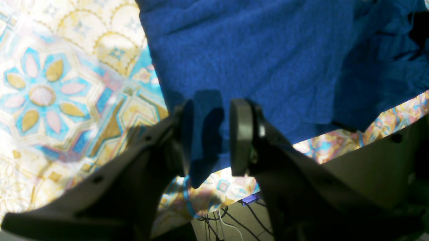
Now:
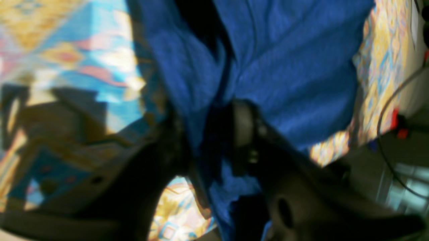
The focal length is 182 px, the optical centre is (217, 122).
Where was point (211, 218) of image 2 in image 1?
[255, 179]
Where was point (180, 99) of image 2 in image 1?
[209, 86]
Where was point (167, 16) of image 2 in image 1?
[193, 36]
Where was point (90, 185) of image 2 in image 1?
on the gripper
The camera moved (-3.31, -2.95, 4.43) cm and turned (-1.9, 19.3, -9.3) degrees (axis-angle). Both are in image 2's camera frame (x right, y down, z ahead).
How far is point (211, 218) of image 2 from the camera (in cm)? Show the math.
In image 1: (255, 179)
Lens distortion: small
Without the rotation = (255, 179) rotated by (1.9, -19.3, 9.3) degrees = (184, 173)
Parallax in y = 173 − 218 = -45 px
Pixels from centre = 173 − 122 = 51 px
Depth = (focal length × move down − pixels from centre × move ahead) / parallax = (182 × (-2.95) − 51 × 4.43) / (-45) = (-536.9 − 225.93) / (-45) = -762.83 / (-45) = 17.0 cm
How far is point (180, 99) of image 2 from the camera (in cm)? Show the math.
In image 1: (209, 86)
Lens distortion: small
Without the rotation = (209, 86) rotated by (1.9, -19.3, 9.3) degrees = (151, 71)
Parallax in x = 151 − 180 = -29 px
Pixels from centre = 151 − 217 = -66 px
Depth = (focal length × move right − pixels from centre × move ahead) / parallax = (182 × (-3.31) − (-66) × 4.43) / (-29) = (-602.42 − (-292.38)) / (-29) = -310.04 / (-29) = 10.7 cm
